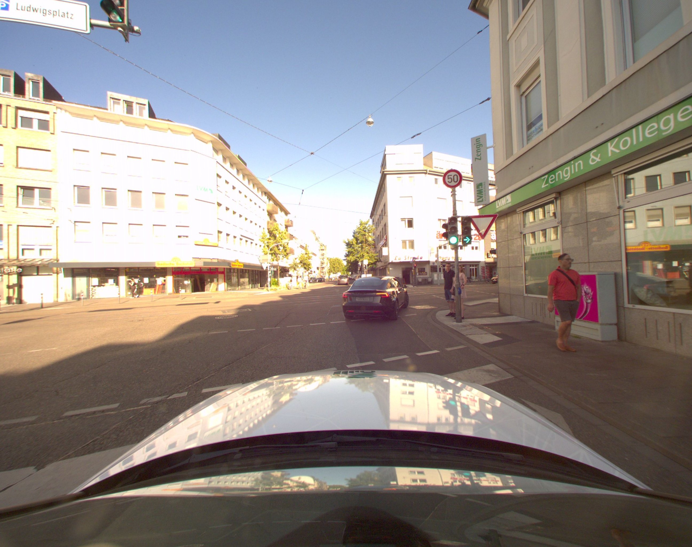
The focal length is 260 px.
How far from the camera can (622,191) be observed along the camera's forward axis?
484cm

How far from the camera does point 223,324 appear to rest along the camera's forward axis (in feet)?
26.9

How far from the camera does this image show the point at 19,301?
20604 mm

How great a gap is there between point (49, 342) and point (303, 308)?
7.41 meters

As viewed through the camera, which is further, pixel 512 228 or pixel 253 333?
pixel 512 228

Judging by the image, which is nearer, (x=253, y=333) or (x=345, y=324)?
(x=253, y=333)

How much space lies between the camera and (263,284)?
4320 cm

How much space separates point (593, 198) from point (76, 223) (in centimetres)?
3316

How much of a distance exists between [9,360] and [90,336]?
1.89 m

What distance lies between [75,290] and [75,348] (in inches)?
937

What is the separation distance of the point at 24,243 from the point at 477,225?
32.8 meters

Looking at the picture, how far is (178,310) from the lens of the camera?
40.1ft

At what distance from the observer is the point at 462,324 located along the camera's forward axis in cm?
722

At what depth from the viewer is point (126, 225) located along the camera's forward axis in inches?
920

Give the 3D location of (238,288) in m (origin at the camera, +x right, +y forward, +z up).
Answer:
(-14.11, 32.54, -2.09)

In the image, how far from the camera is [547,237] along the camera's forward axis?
7802 millimetres

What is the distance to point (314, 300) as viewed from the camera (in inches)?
603

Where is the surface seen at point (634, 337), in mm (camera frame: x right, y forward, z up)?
(5158, 4715, -1180)

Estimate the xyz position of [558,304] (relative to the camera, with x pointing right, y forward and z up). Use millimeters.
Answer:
(3722, 4652, -572)

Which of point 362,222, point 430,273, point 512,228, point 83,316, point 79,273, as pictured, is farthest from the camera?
point 362,222

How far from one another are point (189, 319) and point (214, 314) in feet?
4.41

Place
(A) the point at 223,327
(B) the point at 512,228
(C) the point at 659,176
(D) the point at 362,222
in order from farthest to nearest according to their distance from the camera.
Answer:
(D) the point at 362,222
(B) the point at 512,228
(A) the point at 223,327
(C) the point at 659,176

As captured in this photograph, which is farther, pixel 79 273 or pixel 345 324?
pixel 79 273
